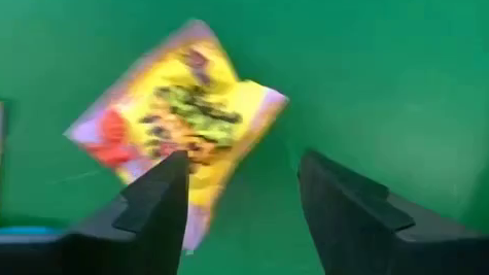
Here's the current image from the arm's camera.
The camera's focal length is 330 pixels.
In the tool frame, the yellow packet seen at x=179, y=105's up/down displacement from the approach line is 10 millimetres up.
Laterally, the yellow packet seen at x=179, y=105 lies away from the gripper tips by 25 millimetres left.
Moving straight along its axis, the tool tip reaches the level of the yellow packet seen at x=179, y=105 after 28 millimetres.
